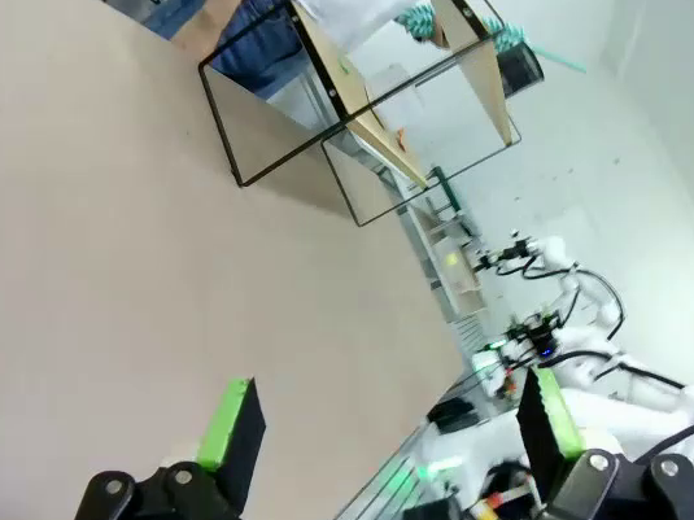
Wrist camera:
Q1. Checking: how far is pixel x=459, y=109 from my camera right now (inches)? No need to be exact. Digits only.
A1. 131

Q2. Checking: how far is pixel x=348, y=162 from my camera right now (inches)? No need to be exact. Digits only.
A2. 43

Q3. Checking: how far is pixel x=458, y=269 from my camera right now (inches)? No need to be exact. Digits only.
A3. 92

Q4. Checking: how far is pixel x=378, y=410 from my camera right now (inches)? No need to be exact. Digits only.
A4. 24

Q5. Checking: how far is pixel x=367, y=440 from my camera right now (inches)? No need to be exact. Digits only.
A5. 21

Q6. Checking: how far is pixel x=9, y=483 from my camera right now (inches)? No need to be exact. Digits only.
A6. 7

